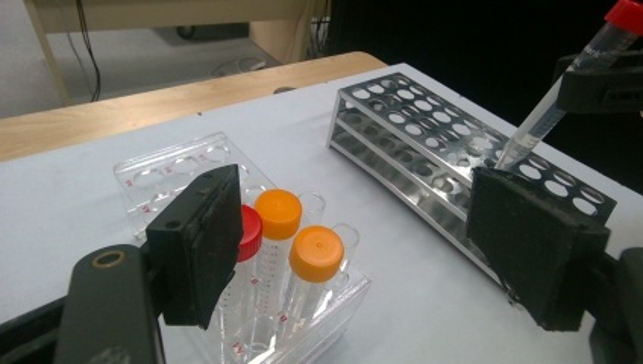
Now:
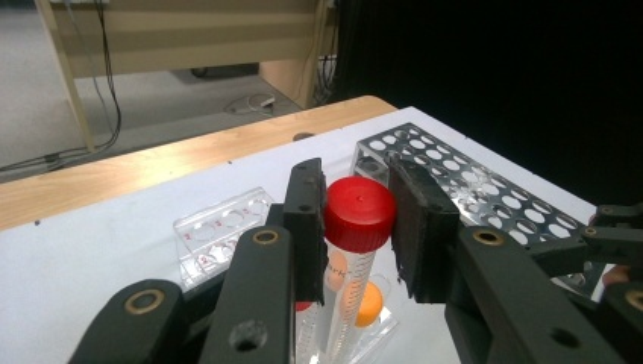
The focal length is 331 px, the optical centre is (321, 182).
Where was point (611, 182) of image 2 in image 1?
[608, 150]
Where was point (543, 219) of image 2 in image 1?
[540, 175]
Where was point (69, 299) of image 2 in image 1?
out of view
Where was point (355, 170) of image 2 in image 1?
[336, 123]
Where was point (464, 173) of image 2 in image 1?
[456, 126]
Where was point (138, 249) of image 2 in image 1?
[87, 203]
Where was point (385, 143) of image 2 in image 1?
[370, 92]
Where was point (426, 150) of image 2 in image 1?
[415, 101]
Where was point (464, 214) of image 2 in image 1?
[455, 169]
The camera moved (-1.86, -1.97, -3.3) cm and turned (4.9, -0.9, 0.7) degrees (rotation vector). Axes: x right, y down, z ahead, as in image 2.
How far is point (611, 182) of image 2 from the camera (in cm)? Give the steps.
In image 1: (608, 150)
Lens distortion: small
Without the rotation = (608, 150) rotated by (-4.9, 0.9, -0.7) degrees = (615, 175)
Parallax in y = 175 - 182 = -7 px, too small to triangulate
Estimated depth ~ 86.7 cm
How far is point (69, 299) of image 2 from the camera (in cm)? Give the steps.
In image 1: out of view, so can't triangulate
Estimated depth ~ 25.5 cm
